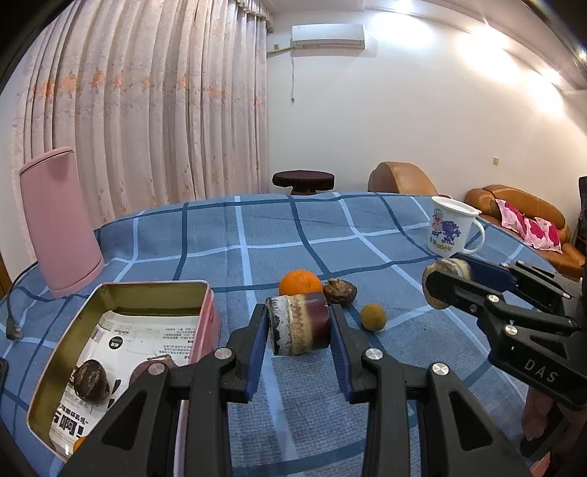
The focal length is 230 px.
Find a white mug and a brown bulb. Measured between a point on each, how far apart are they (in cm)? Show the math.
White mug: pixel (453, 232), depth ≈ 32.2 cm
Brown bulb: pixel (340, 290), depth ≈ 24.0 cm
Difference in the image plane ≈ 23.8 cm
Depth difference = 32.2 - 24.0 = 8.2 cm
Total distance = √(difference in the image plane² + depth difference²) = √(23.8² + 8.2²) = 25.2 cm
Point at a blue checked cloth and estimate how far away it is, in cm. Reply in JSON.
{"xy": [301, 239], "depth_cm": 39.4}
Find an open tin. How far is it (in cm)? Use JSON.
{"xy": [109, 289], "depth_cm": 19.3}
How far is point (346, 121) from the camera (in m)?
2.184
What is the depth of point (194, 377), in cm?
6.2
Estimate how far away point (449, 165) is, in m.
2.052
